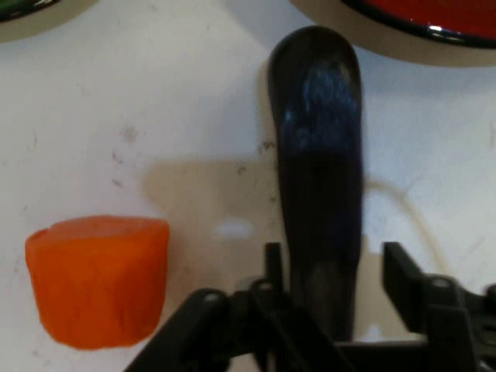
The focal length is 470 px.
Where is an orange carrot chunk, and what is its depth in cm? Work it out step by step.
Position in the image: (99, 281)
Endpoints: (32, 282), (166, 282)
Apparent size = 166 - 32 = 134 px
Actual size ≈ 5.6 cm
Distance from the camera = focal length × actual size / apparent size = 470 × 5.6 / 134 = 19.6 cm
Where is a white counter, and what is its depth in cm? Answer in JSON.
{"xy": [194, 101], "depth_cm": 23.9}
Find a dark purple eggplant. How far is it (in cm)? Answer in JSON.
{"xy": [318, 170], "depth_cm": 19.7}
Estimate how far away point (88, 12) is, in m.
0.24
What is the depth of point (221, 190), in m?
0.24
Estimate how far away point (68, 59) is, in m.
0.24
